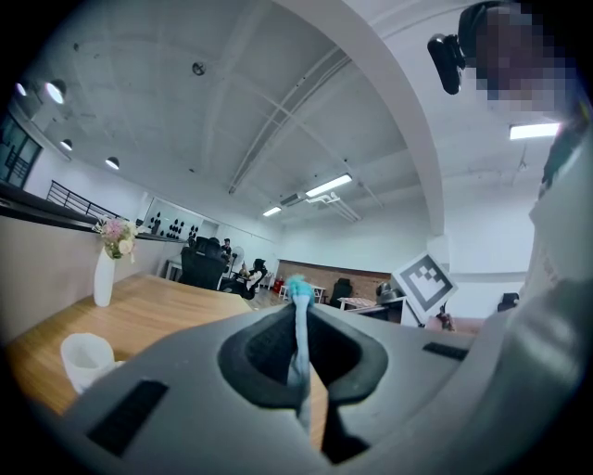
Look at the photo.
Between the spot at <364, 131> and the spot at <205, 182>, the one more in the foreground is the spot at <364, 131>.
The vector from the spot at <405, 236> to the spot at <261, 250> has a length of 496 cm.
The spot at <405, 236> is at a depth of 257 cm.
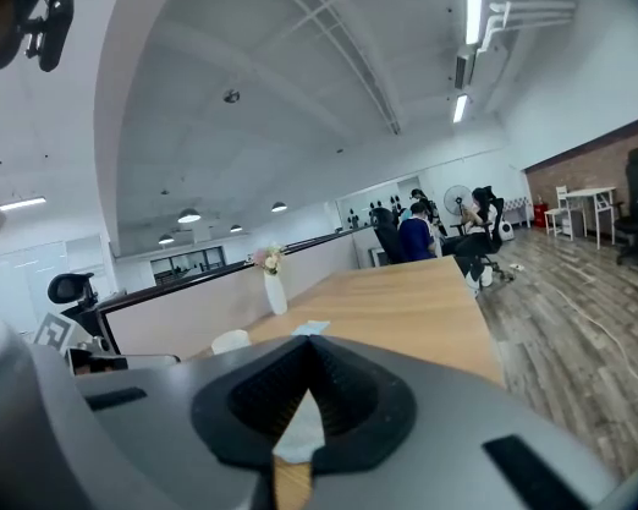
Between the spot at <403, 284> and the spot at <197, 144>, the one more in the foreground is the spot at <403, 284>.
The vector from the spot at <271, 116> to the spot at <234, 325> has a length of 385 cm.
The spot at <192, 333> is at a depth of 54 cm.
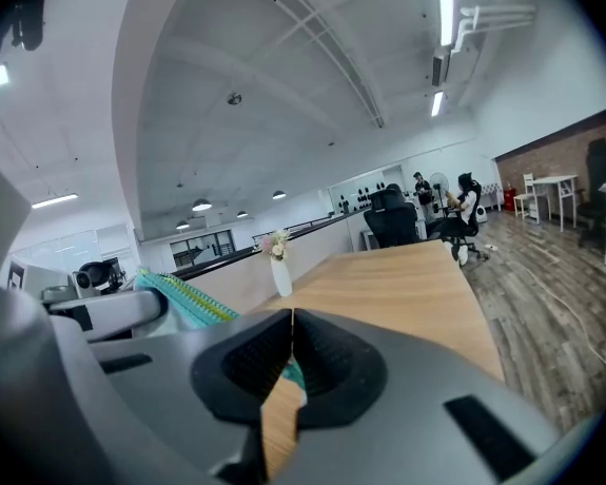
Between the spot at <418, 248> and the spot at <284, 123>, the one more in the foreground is the spot at <418, 248>.
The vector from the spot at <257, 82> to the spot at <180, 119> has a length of 163 cm.
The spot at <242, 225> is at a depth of 552 cm.
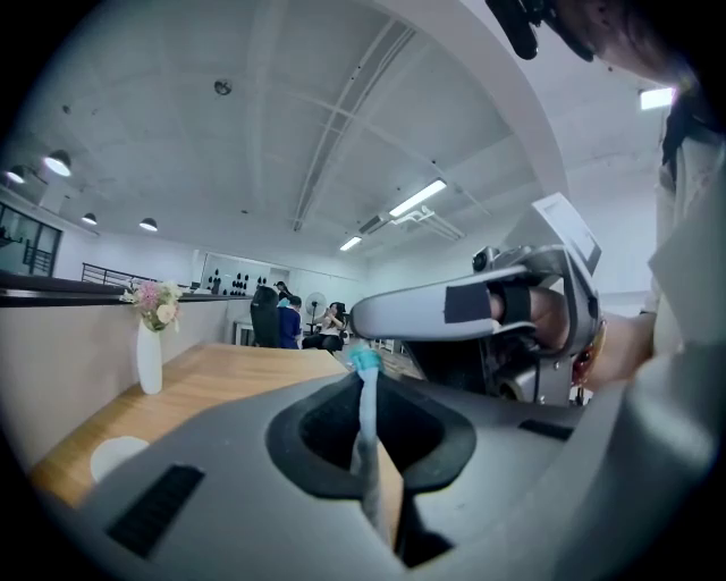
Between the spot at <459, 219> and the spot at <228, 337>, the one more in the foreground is the spot at <228, 337>.
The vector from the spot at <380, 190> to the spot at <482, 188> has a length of 192 cm.
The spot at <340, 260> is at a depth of 569 cm.
